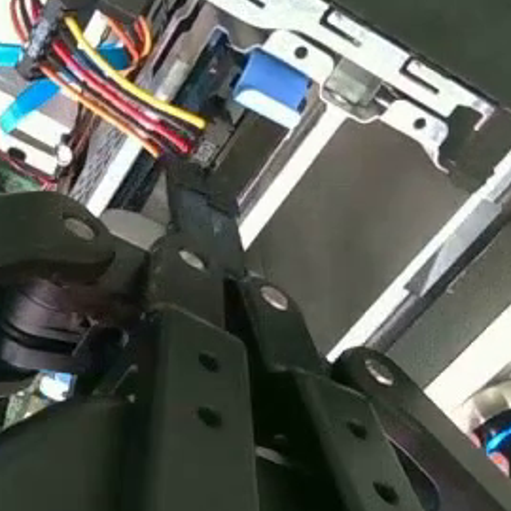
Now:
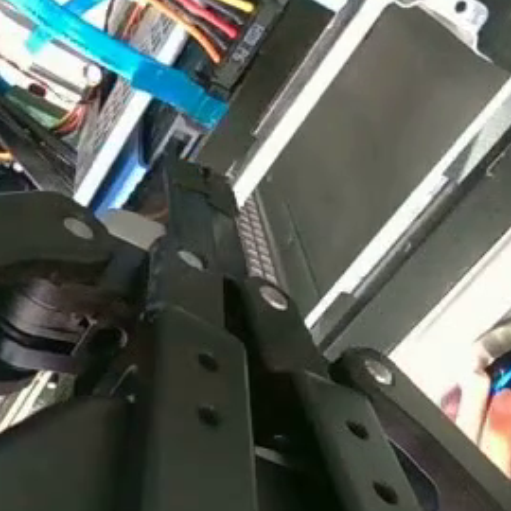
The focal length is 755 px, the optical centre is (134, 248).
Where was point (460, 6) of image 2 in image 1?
[419, 123]
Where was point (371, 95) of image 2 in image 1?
[350, 172]
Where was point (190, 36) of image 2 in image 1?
[143, 150]
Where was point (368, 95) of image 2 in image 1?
[346, 172]
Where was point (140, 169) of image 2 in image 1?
hidden
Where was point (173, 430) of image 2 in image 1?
on the gripper
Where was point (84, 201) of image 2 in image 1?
hidden
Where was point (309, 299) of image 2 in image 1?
hidden
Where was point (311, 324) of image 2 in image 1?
hidden
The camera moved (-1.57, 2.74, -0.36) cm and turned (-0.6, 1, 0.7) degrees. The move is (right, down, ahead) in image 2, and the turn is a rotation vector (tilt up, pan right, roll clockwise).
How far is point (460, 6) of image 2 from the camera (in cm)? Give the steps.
Match in image 1: (419, 123)
Lens distortion: small
With the camera's turn undone = (419, 123) rotated by (0.6, -1, -0.7) degrees = (403, 112)
Parallax in y = 112 - 6 = 106 px
Pixels from centre = 112 - 248 = -136 px
Depth = (focal length * move down - pixels from centre * move ahead) / parallax = (755 * 2.74 - (-136) * (-0.36)) / 106 = (2068.7 - 48.96) / 106 = 2019.74 / 106 = 19.1 cm
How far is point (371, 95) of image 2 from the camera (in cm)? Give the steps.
Match in image 1: (350, 172)
Lens distortion: small
With the camera's turn undone = (350, 172) rotated by (0.6, -1, -0.7) degrees = (335, 162)
Parallax in y = 162 - 95 = 67 px
Pixels from centre = 162 - 248 = -86 px
Depth = (focal length * move down - pixels from centre * move ahead) / parallax = (755 * 2.74 - (-86) * (-0.36)) / 67 = (2068.7 - 30.96) / 67 = 2037.74 / 67 = 30.4 cm
